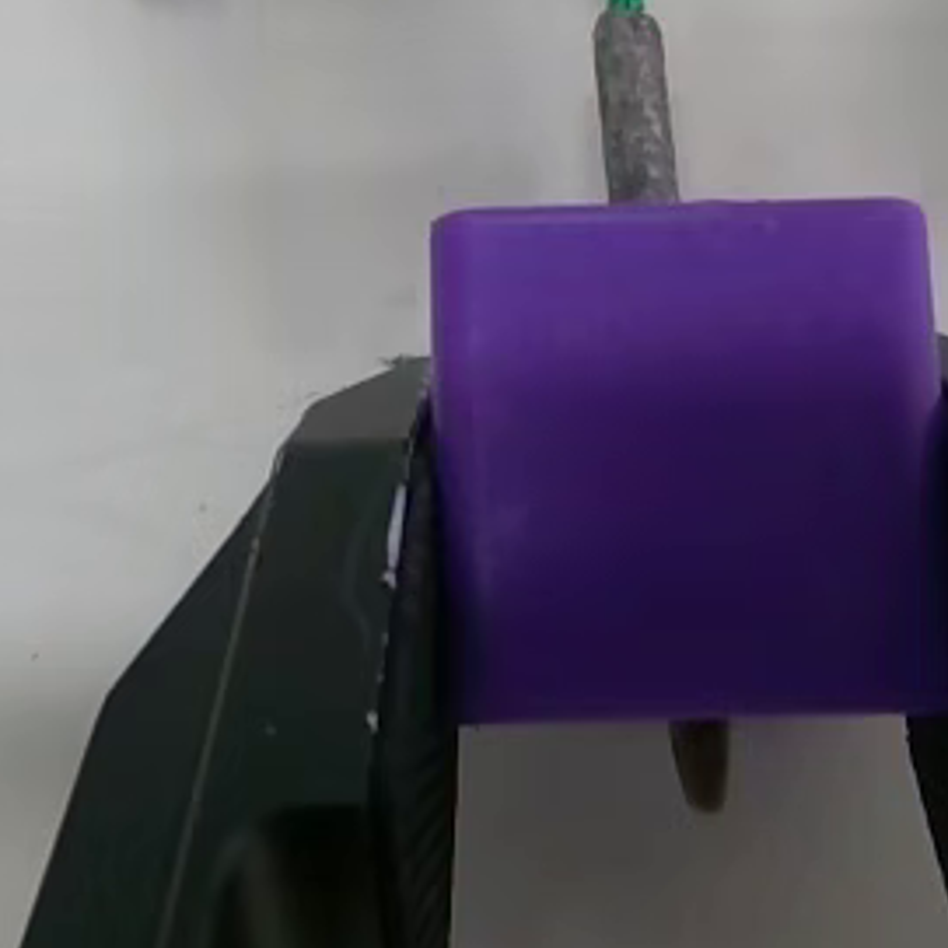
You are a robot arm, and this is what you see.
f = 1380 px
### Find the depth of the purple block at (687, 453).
About 7.6 cm.

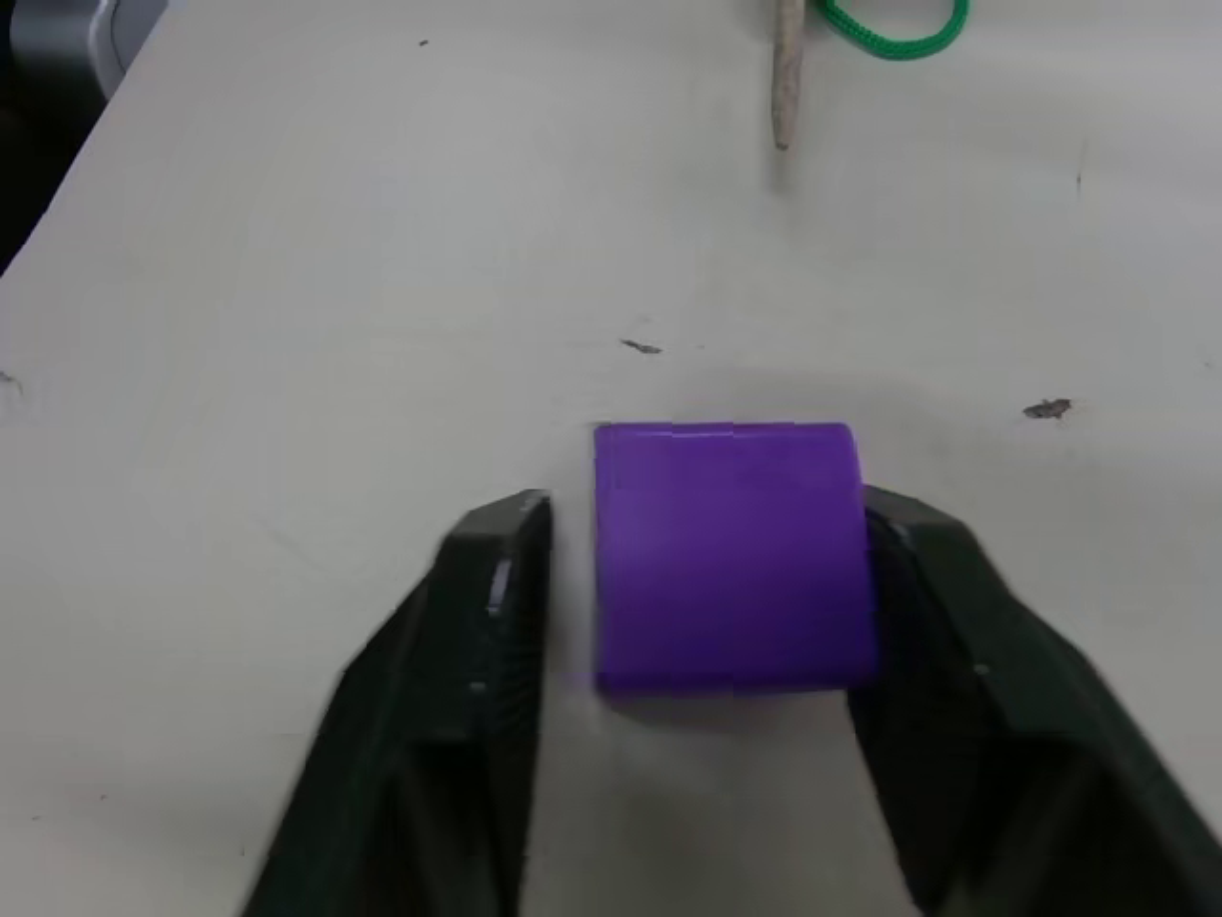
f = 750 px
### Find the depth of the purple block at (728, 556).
About 8.1 cm.

